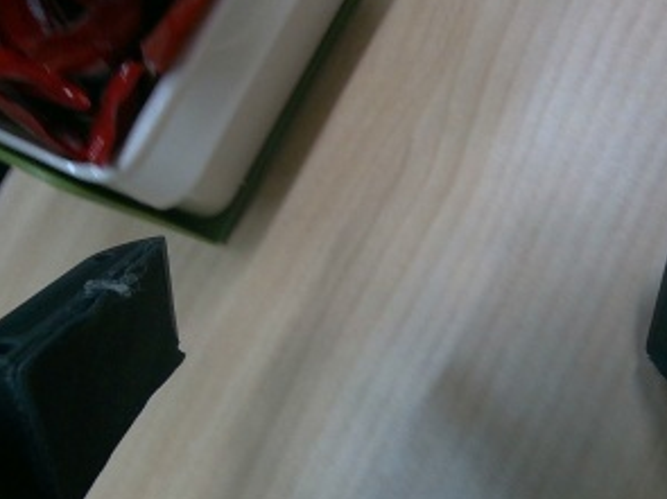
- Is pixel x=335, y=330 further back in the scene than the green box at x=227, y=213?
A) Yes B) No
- B)
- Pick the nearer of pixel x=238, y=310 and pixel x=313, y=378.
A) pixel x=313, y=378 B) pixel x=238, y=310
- A)
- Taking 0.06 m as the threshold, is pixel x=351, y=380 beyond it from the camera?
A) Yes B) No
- A)
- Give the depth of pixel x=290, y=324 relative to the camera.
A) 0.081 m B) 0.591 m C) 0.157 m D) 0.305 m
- C)
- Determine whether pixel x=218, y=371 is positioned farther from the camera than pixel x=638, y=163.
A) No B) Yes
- B)
